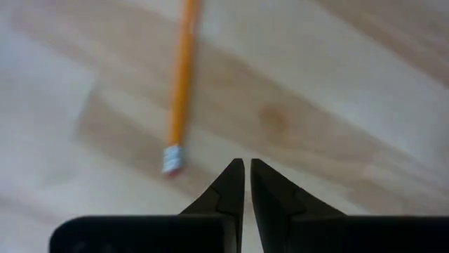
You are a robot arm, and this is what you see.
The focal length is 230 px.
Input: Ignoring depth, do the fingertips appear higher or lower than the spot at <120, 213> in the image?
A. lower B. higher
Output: B. higher
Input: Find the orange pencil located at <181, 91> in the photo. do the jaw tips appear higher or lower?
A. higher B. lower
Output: B. lower
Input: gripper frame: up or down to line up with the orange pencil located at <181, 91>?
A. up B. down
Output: A. up
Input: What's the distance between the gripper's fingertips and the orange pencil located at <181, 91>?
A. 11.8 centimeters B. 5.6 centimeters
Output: B. 5.6 centimeters
